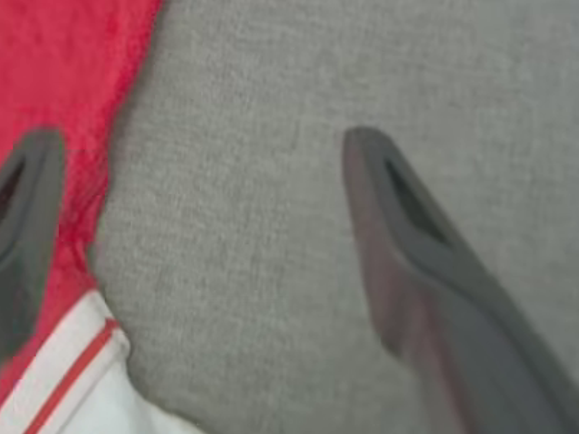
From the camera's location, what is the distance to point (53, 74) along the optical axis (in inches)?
9.12

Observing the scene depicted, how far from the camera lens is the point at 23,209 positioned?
0.088m

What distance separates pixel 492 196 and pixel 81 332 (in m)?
0.133

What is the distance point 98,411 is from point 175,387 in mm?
27

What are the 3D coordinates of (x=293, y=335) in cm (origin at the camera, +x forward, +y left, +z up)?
(22.1, -0.1, -3.5)

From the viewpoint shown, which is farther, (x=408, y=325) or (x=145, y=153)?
(x=145, y=153)

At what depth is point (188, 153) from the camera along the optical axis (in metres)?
0.230

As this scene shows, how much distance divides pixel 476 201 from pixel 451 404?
162 millimetres

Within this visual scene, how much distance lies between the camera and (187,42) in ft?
0.781

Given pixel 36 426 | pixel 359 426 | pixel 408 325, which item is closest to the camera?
pixel 408 325

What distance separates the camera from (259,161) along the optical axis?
0.230m

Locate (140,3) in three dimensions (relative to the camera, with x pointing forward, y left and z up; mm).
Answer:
(238, 53, 76)

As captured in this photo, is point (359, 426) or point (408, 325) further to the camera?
point (359, 426)

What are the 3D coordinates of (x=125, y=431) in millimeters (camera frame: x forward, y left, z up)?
(196, 45, -58)

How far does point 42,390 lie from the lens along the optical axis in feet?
0.646

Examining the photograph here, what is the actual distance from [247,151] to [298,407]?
3.12 inches

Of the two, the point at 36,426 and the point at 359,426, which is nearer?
the point at 36,426

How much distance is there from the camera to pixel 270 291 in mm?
222

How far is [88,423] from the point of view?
19.6 centimetres

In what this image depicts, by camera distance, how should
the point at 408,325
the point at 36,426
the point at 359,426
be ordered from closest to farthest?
the point at 408,325, the point at 36,426, the point at 359,426

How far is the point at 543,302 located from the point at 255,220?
0.089 m

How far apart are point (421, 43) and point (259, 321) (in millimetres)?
108

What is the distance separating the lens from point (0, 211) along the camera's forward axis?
0.287 feet
